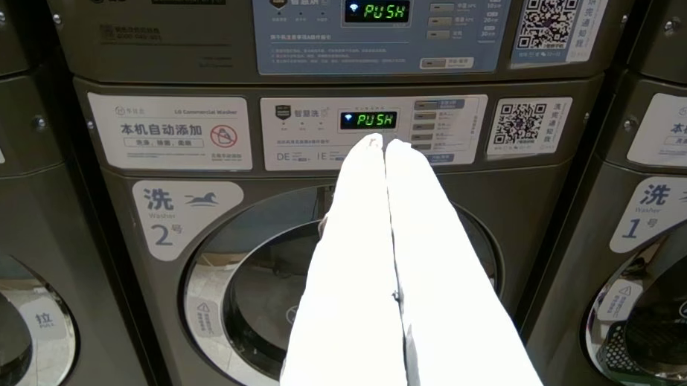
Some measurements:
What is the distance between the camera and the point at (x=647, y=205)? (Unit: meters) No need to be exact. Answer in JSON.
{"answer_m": 0.72}

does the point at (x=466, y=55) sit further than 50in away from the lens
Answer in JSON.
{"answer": false}

